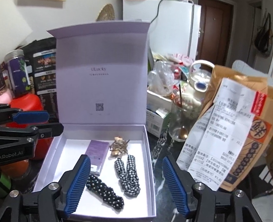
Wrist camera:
Of point (190, 202) and the stiff purple card at (96, 153), which has the smaller depth? Use a full sentence.
Depth-wise, of point (190, 202) and the stiff purple card at (96, 153), the nearer is point (190, 202).
Point (242, 152) — depth? (Unit: cm) Use a full sentence.
Relative to the camera, point (242, 152) sits at a depth of 20.7 cm.
Tell me the distance between point (20, 105) and point (123, 176). (Unit: cm) Use a full sentence.
Point (20, 105) and point (123, 176) are 27.1 cm apart.
In this image, is point (20, 105) over 18 cm away from the camera?
yes
Looking at this photo, would you say point (11, 124) is nearer to the camera than point (145, 95)?
yes
Estimate the true distance between the stiff purple card at (96, 153) and point (242, 152). (Unit: cm) Use a full sentence.
The estimated distance from point (242, 152) to the stiff purple card at (96, 153) is 31.3 cm.
How long would a straight line from point (204, 20) to point (145, 95) be? (Unit: cm) Use a full sentence.
The 3D distance between point (204, 20) and point (145, 95) comes to 365.6 cm.
Estimate the distance between the camera and point (123, 176). (Unit: cm) Use a full sentence.
The distance from the camera to point (123, 176) is 26.9 cm.
